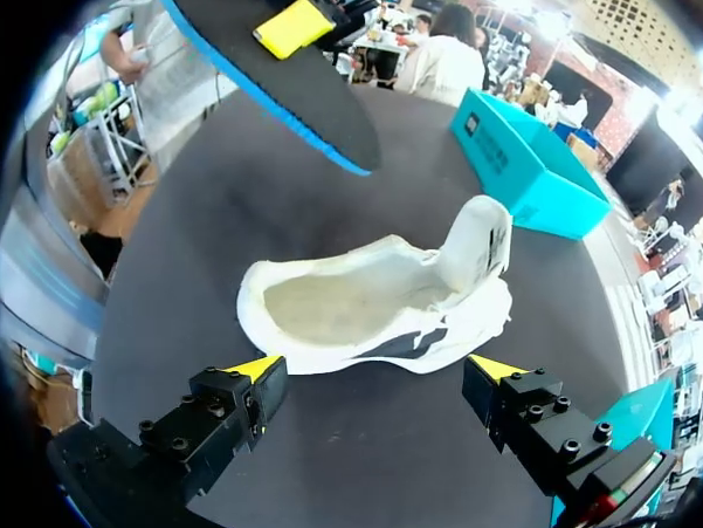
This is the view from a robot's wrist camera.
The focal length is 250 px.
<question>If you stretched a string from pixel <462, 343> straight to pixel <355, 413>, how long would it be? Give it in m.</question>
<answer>0.130 m</answer>
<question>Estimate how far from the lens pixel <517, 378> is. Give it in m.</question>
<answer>0.066 m</answer>
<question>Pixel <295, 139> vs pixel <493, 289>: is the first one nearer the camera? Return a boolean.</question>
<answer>false</answer>
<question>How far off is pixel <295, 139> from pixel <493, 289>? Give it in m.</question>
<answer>0.428 m</answer>
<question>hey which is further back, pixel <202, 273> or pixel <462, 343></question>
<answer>pixel <202, 273></answer>
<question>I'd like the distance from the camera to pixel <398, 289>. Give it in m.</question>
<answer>0.216 m</answer>
